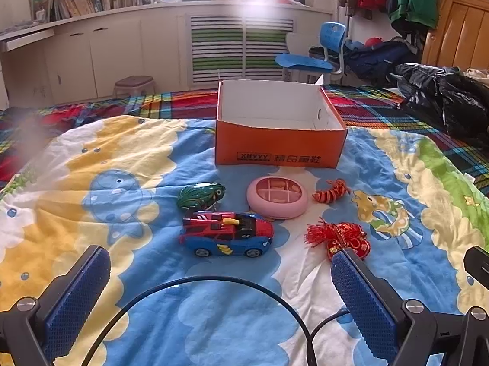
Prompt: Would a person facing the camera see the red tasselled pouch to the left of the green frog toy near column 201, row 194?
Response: Yes

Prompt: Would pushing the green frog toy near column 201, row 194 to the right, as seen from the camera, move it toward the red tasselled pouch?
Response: Yes

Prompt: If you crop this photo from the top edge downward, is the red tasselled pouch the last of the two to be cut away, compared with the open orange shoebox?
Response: Yes

